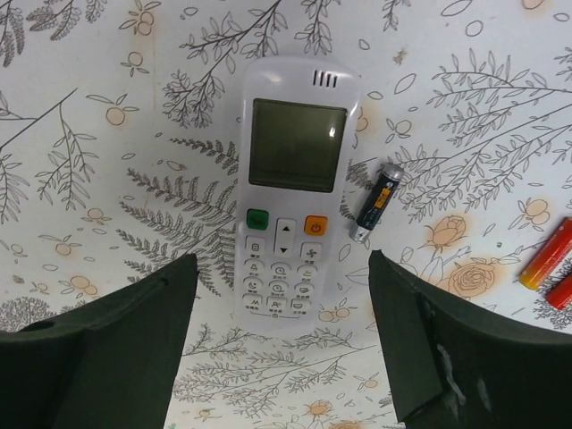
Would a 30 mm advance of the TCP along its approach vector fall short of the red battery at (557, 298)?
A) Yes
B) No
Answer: B) No
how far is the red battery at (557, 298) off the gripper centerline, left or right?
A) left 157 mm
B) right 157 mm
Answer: B) right 157 mm
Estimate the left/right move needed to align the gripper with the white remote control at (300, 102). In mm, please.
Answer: Right 7 mm
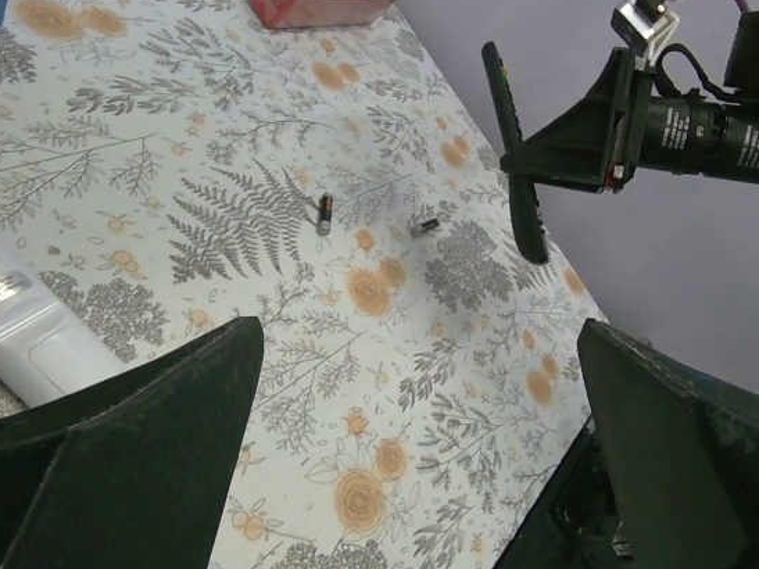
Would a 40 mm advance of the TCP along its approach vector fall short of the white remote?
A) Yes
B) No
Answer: A) Yes
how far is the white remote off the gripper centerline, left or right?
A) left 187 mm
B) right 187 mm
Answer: A) left 187 mm
